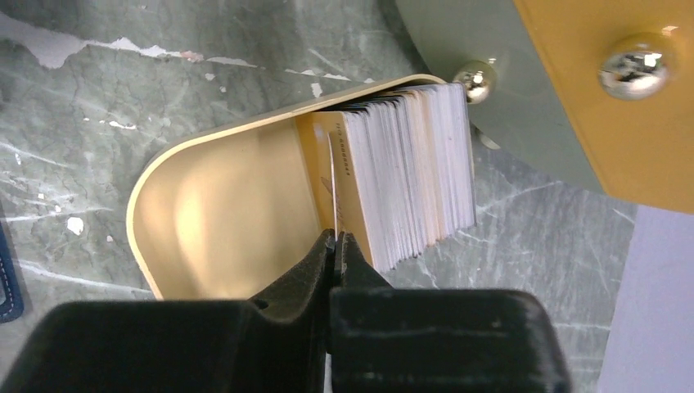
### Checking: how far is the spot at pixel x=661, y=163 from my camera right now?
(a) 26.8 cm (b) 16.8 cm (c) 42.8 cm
b

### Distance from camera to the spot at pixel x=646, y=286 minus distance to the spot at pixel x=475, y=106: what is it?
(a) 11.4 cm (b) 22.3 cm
b

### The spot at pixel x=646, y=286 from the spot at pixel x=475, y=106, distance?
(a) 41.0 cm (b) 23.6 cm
a

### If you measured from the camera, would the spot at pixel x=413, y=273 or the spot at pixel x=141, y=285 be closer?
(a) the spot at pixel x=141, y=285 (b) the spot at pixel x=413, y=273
a

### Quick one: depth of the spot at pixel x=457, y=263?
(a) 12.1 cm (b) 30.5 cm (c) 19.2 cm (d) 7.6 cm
b

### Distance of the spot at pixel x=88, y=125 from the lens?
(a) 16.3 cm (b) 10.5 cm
a

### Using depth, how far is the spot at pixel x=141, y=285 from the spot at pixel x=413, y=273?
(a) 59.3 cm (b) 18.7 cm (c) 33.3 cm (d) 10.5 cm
b

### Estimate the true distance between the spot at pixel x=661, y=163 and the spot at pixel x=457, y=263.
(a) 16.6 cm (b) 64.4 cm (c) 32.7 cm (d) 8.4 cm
a

